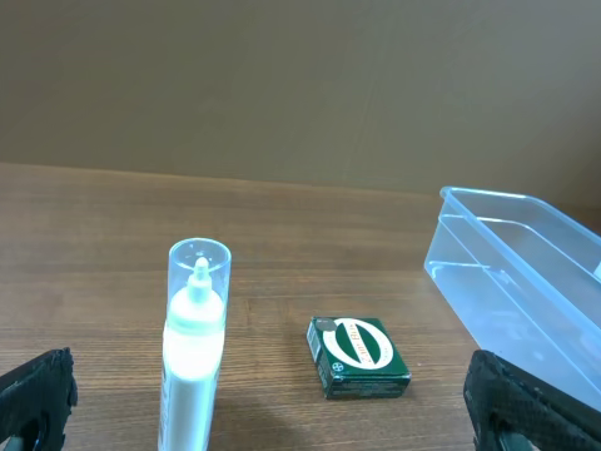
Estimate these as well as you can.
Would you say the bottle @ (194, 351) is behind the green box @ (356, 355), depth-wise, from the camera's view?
no
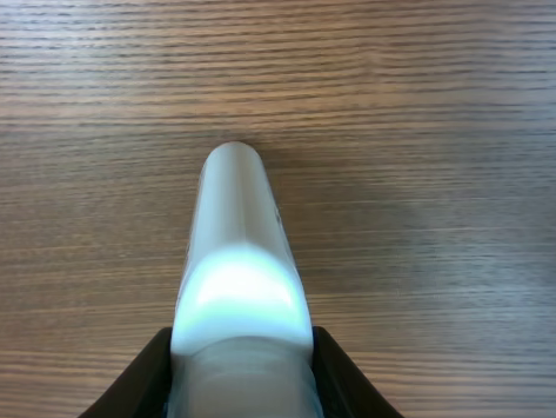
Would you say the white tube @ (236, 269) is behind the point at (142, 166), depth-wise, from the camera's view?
no
